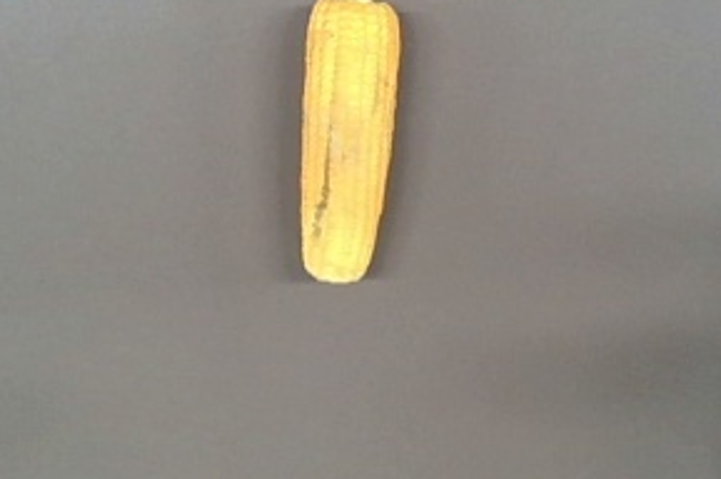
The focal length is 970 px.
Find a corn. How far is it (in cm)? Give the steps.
Pixel: (353, 31)
Endpoints: (303, 135), (390, 141)
Size in the image = sqrt((390 - 303)^2 + (141 - 135)^2) = 87 px
Real size ≈ 4.6 cm
Distance from the camera = focal length * real size / size in the image = 970 * 4.6 / 87 = 51.3 cm
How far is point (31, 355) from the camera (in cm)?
57.3
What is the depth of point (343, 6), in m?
0.500
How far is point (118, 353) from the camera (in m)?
0.573
